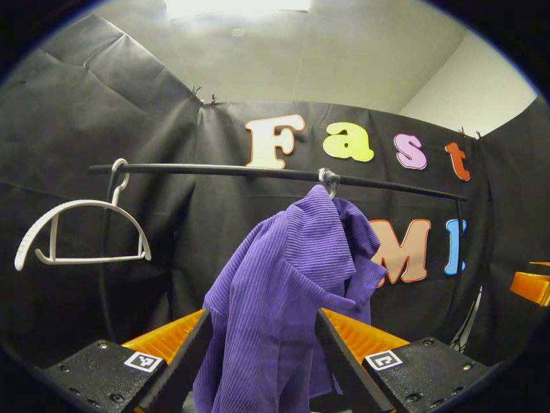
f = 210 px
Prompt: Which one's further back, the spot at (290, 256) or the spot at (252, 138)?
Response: the spot at (252, 138)

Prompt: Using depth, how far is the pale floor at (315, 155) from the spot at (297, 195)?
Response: not in view

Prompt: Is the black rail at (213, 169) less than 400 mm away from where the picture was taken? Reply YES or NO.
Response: YES

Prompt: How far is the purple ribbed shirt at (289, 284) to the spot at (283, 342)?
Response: ~70 mm

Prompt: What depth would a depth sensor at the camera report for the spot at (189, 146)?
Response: ~812 mm

